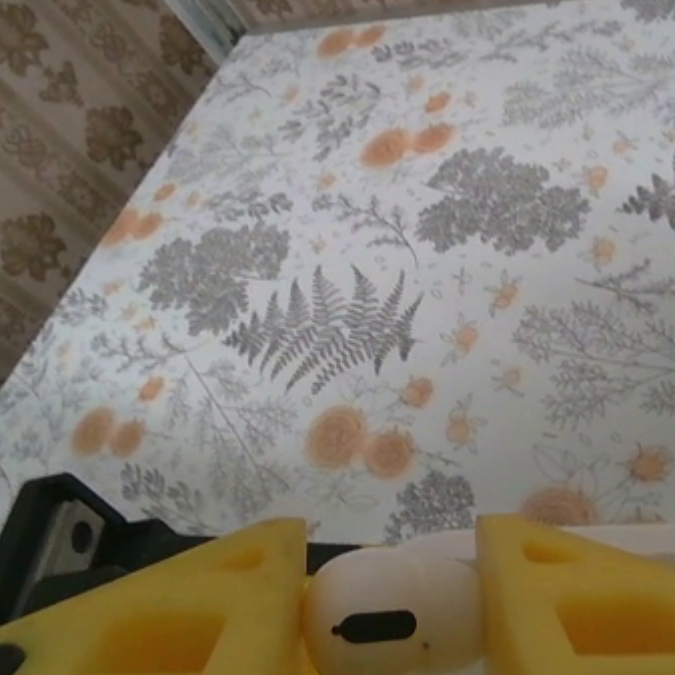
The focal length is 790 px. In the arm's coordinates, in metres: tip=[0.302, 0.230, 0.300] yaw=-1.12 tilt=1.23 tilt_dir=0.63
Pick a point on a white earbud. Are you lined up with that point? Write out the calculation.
White earbud: at (381, 613)
Going straight down, the gripper lands at: (392, 553)
Error right in the image ~ 0.003 m
Error up in the image ~ -0.010 m
Image right, in the arm's axes = (cos(yaw), sin(yaw)) = (cos(-1.12), sin(-1.12)) = (0.436, -0.900)
Image up, in the arm's axes = (-sin(yaw), cos(yaw)) = (0.900, 0.436)
Move = error right * image right + error up * image up = 0.003 * (0.436, -0.900) + (-0.010) * (0.900, 0.436) = (-0.008, -0.007) m
Goal = tip + move = (0.302, 0.230) + (-0.008, -0.007) = (0.294, 0.223) m
Length of the move = sqrt((-0.008)**2 + (-0.007)**2) = 0.011 m
Lined up (within 0.02 m)? 0.011 < 0.02, so yes
